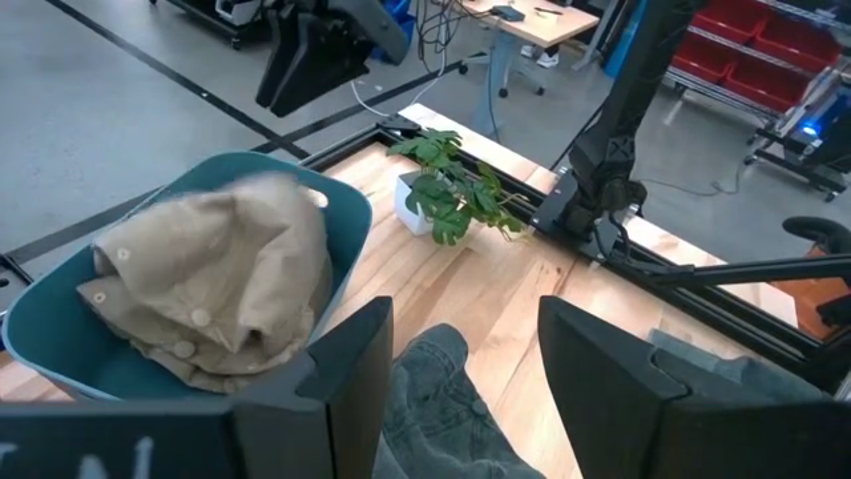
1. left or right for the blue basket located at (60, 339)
left
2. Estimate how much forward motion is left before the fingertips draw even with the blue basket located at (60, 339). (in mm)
approximately 166 millimeters
